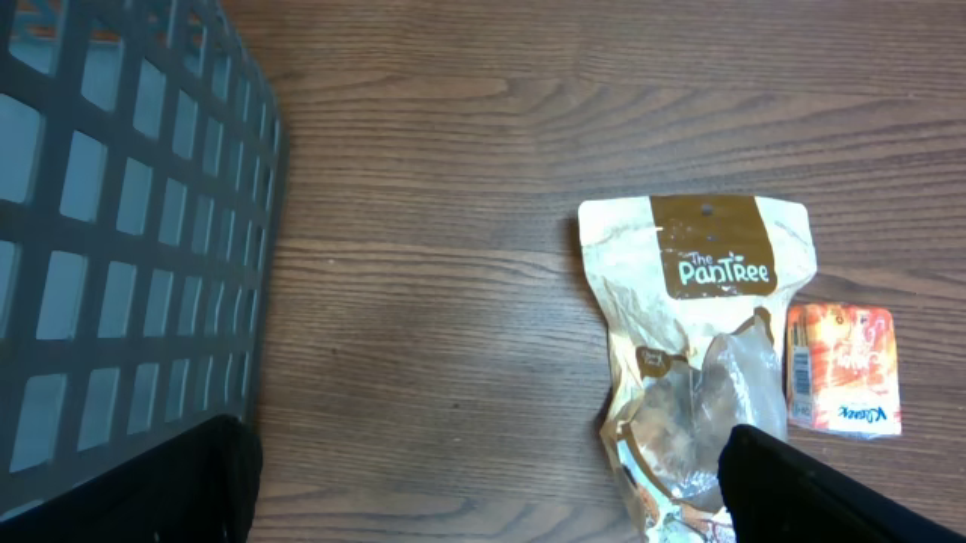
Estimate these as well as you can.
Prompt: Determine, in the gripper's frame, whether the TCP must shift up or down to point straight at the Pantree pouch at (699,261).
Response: Down

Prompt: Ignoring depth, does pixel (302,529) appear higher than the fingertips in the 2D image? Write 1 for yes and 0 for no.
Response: 0

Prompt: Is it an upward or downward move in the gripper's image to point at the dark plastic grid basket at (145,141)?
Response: Up

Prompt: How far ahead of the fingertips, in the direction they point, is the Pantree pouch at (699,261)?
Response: 18.5 centimetres

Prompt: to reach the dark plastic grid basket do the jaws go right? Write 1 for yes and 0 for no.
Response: 0

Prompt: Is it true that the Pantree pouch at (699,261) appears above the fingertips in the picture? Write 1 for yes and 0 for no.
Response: 1

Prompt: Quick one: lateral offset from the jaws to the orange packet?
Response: Right: 21.3 centimetres

